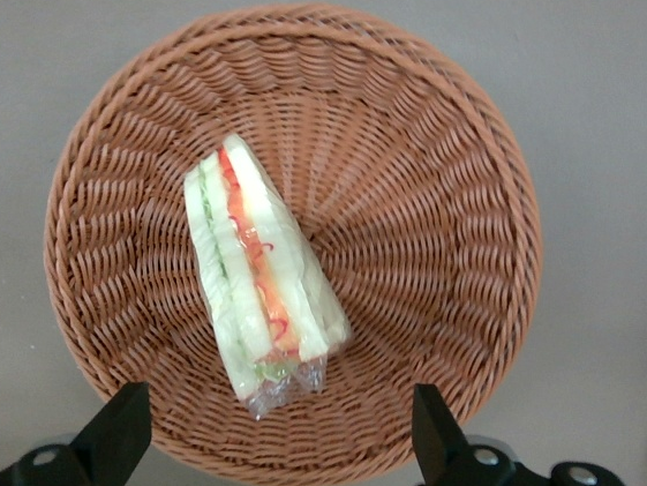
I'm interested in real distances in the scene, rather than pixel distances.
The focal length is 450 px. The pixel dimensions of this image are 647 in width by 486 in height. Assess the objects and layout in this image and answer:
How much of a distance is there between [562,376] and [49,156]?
1.322ft

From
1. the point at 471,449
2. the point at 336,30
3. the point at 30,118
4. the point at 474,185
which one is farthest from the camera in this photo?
the point at 30,118

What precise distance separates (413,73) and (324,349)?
0.500ft

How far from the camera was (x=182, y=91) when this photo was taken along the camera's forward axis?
26.3cm

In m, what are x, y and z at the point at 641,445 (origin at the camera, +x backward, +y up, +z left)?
(-0.348, -0.157, -0.248)

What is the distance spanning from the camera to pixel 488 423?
34.3 cm

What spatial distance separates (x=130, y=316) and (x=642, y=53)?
0.382 meters

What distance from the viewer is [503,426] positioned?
0.344m

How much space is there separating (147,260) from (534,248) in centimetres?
24.7

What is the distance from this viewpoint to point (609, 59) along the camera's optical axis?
0.969ft

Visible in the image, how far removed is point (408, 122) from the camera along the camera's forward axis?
281 millimetres

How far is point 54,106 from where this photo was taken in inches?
11.69

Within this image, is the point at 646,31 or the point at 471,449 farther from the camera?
the point at 646,31

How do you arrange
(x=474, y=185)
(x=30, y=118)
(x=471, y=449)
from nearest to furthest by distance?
(x=471, y=449) → (x=474, y=185) → (x=30, y=118)

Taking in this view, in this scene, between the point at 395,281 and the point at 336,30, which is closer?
the point at 336,30

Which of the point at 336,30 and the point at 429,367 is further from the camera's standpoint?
the point at 429,367

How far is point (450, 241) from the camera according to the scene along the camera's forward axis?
0.991 feet

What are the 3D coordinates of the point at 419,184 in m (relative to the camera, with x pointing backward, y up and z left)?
(-0.294, 0.039, -0.063)

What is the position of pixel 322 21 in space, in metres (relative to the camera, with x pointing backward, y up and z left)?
(-0.237, 0.117, 0.001)

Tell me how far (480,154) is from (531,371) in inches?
7.07

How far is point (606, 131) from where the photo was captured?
0.304 m

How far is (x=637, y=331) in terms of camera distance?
1.085ft

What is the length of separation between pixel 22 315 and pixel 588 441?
1.445 feet
